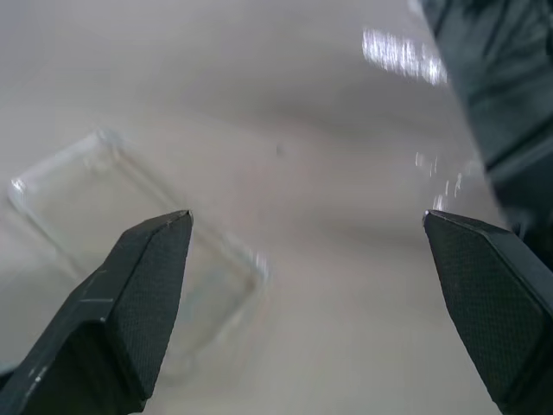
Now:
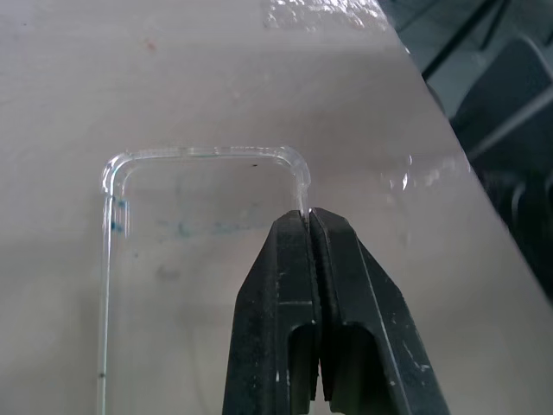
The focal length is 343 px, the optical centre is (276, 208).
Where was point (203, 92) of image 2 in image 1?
[319, 77]
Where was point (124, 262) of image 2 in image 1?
[262, 136]
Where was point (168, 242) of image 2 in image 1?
[286, 136]
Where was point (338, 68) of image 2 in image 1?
[404, 90]
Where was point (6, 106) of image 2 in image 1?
[218, 54]
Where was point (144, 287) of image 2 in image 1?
[270, 150]
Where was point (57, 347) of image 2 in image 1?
[224, 157]
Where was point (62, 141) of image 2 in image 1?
[242, 76]
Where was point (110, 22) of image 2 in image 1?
[275, 31]
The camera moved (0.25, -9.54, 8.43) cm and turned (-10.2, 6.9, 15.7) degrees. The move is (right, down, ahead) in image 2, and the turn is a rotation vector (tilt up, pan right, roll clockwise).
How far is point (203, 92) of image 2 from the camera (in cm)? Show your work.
In image 1: (319, 77)
Lens distortion: small
Without the rotation = (319, 77) rotated by (10.2, -6.9, -15.7) degrees = (231, 0)
Parallax in y = 0 - 92 = -92 px
Pixels from centre = 0 - 208 = -208 px
Depth = (focal length · move down - pixels from centre · move ahead) / parallax = (343 · (-9.54) - (-208) · 8.43) / (-92) = (-3272.22 - (-1753.44)) / (-92) = -1518.78 / (-92) = 16.5 cm
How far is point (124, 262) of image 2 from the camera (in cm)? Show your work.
In image 1: (262, 136)
Lens distortion: small
Without the rotation = (262, 136) rotated by (10.2, -6.9, -15.7) degrees = (190, 81)
Parallax in y = 81 - 262 = -181 px
Pixels from centre = 81 - 208 = -127 px
Depth = (focal length · move down - pixels from centre · move ahead) / parallax = (343 · (-9.54) - (-127) · 8.43) / (-181) = (-3272.22 - (-1070.61)) / (-181) = -2201.61 / (-181) = 12.2 cm
